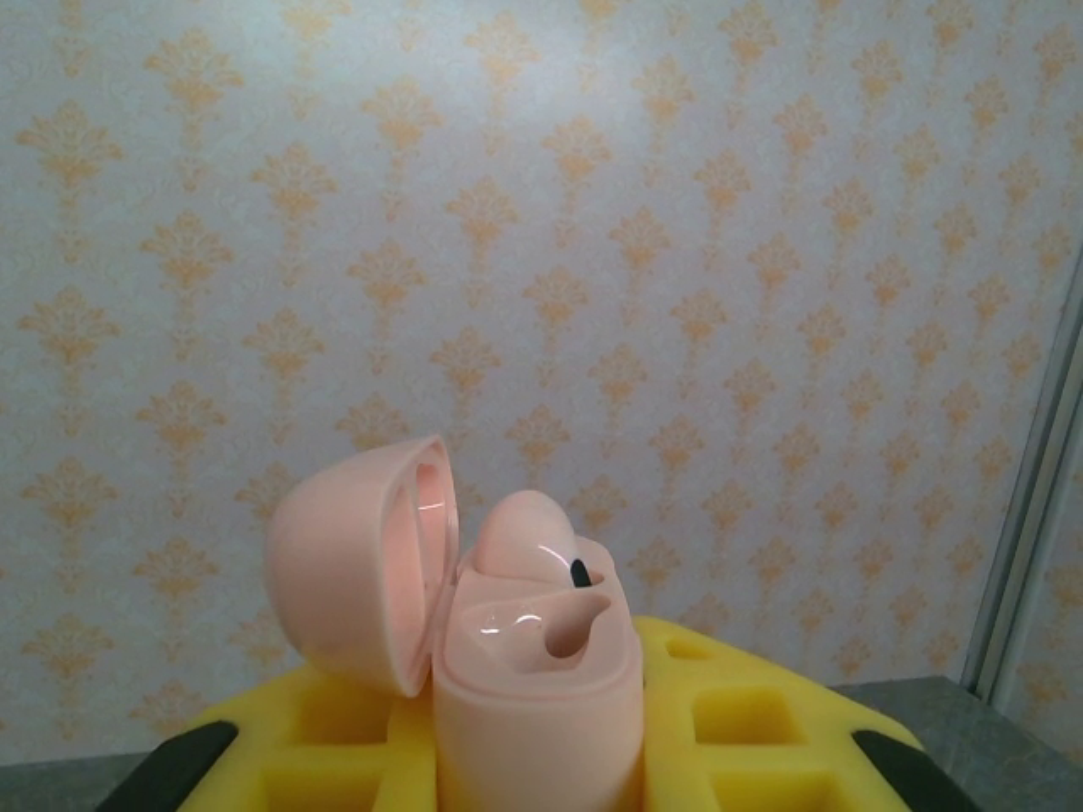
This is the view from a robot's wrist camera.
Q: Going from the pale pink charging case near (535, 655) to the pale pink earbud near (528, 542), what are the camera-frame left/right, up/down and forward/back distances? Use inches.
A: 0.0 inches left, 0.4 inches up, 0.5 inches forward
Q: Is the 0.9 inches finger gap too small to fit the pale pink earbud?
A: no
